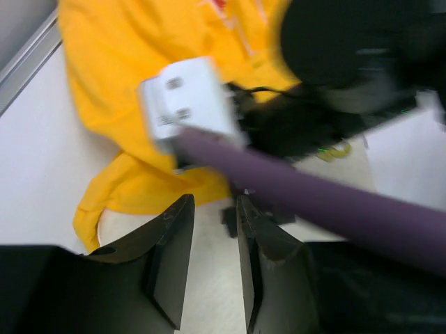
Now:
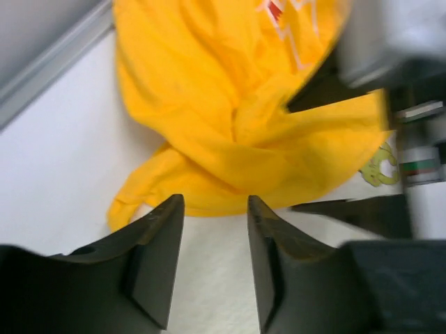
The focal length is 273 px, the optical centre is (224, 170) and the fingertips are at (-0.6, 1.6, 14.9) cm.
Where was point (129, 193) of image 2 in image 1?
[90, 200]
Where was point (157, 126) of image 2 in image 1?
[110, 133]
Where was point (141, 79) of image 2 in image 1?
[91, 89]
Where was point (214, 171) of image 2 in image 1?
[165, 169]
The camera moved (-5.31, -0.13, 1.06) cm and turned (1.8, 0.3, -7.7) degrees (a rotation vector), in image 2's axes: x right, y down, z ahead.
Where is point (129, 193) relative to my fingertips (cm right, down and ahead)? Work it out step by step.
In image 1: (90, 200)
Lens distortion: small
Without the rotation = (90, 200) rotated by (-1.8, -0.3, 7.7) degrees = (84, 190)
Parallax in x = 84 - 129 = -45 px
Pixels from centre = 84 - 224 = -140 px
Depth = (focal length × move right - pixels from centre × move ahead) / parallax = (273 × (-5.31) - (-140) × 1.06) / (-45) = (-1449.63 - (-148.4)) / (-45) = -1301.23 / (-45) = 28.9 cm
Right of the camera = (x - centre x) × depth / focal length = (129 - 224) × 28.9 / 273 = -10.1 cm
Down from the camera = (y - centre y) × depth / focal length = (193 - 170) × 28.9 / 273 = 2.4 cm
From the fingertips = (right, down, depth) - fingertips = (-10.1, 2.4, 28.9) - (-0.6, 1.6, 14.9) = (-9.5, 0.8, 14.0) cm
Between the fingers? no
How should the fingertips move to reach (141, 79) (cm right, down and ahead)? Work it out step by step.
In image 1: (91, 89)
Lens distortion: small
Without the rotation = (91, 89) rotated by (-1.8, -0.3, 7.7) degrees = (102, 81)
Parallax in x = 102 - 141 = -39 px
Pixels from centre = 102 - 224 = -122 px
Depth = (focal length × move right - pixels from centre × move ahead) / parallax = (273 × (-5.31) - (-122) × 1.06) / (-39) = (-1449.63 - (-129.32)) / (-39) = -1320.31 / (-39) = 33.9 cm
Right of the camera ≈ -10.4 cm
Down from the camera ≈ -11.4 cm
From the fingertips = (right, down, depth) - fingertips = (-10.4, -11.4, 33.9) - (-0.6, 1.6, 14.9) = (-9.8, -13.0, 19.0) cm
Between the fingers? no
